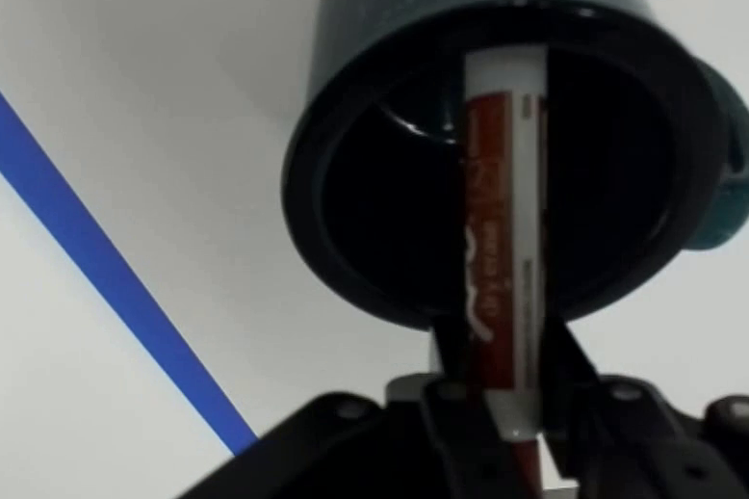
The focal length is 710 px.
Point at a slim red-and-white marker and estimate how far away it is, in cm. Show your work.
Position in the image: (503, 222)
Edge pixels: (465, 244), (542, 244)
Apparent span = 542 - 465 = 77 px
Real span ≈ 1.7 cm
Distance from the camera = focal length * real span / apparent span = 710 * 1.7 / 77 = 15.7 cm
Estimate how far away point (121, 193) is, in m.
0.29
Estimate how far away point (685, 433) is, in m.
0.12
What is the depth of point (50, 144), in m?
0.27
